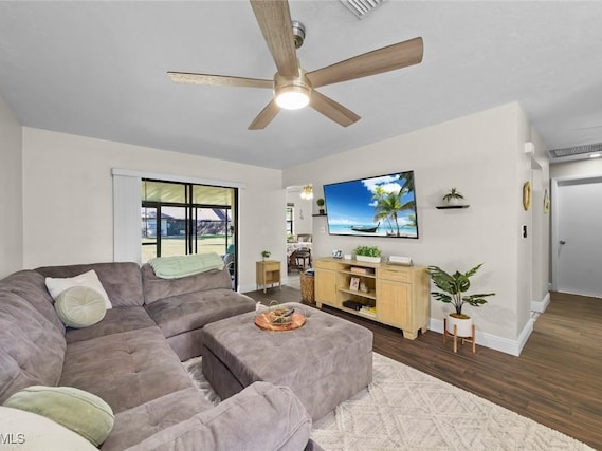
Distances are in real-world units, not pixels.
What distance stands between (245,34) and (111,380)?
2.19 metres

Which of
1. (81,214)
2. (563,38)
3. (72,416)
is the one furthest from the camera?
(81,214)

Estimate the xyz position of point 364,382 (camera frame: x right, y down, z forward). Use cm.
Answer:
(48, 122, 196)

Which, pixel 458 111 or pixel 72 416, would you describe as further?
pixel 458 111

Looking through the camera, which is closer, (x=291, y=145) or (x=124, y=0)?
(x=124, y=0)

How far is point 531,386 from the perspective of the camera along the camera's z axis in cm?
211

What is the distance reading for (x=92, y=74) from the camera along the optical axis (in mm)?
1930

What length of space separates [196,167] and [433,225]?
3.78 m

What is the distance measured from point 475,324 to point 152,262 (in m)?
3.75

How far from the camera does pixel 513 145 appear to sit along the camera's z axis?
103 inches

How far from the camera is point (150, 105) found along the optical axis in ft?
8.07

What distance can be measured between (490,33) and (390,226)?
2258 millimetres

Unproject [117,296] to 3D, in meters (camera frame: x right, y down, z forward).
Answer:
(-1.92, 0.74, 2.52)

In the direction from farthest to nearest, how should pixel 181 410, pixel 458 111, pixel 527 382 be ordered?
pixel 458 111, pixel 527 382, pixel 181 410

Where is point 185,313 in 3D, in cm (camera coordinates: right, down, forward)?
(-114, 86, 239)

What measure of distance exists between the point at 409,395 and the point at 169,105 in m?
3.36

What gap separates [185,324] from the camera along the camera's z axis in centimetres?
233

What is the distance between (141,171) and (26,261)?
1761mm

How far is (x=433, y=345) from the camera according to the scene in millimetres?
2753

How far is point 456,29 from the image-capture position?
1.60 m

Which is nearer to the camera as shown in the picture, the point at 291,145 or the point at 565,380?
the point at 565,380

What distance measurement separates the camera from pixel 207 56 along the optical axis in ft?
5.76

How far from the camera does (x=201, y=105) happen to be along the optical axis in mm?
2489
